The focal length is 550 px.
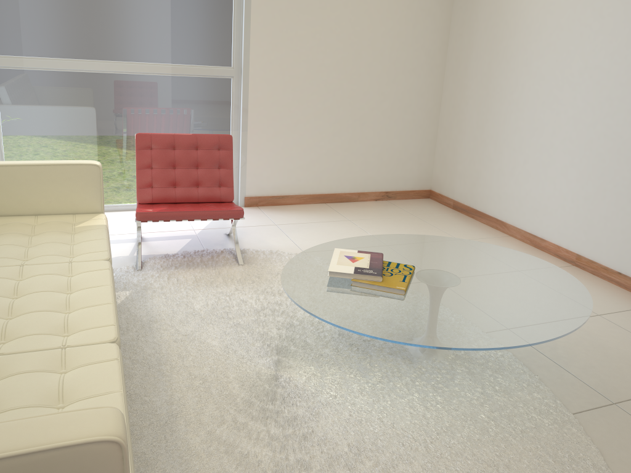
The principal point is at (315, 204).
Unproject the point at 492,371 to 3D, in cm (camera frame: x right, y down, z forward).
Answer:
(85, 81, 263)

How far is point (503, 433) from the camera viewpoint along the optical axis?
2202 mm

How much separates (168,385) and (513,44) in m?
3.91

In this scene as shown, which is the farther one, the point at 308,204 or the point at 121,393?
the point at 308,204

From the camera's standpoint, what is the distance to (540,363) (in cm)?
275

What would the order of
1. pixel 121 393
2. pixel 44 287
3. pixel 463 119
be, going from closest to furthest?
pixel 121 393, pixel 44 287, pixel 463 119

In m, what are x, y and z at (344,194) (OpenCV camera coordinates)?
(0.30, -0.09, 5.51)

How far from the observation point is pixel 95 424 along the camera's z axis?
3.35ft

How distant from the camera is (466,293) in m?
2.54

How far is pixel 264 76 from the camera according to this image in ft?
16.1

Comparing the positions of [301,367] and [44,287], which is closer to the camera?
[44,287]

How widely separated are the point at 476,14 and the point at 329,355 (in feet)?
12.3

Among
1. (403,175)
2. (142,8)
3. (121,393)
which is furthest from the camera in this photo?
(403,175)

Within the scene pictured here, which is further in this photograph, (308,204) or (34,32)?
(308,204)

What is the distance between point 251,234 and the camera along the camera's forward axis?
439 cm

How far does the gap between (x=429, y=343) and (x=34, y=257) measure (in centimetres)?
184

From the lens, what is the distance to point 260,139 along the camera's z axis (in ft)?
16.5

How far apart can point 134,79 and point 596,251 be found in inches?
152

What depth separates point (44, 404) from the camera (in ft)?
5.08

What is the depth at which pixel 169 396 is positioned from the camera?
90.6 inches

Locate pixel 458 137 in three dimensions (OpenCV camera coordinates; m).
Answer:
(1.42, -0.66, 5.41)

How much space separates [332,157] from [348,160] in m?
0.18

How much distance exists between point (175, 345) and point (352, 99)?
3.27 meters
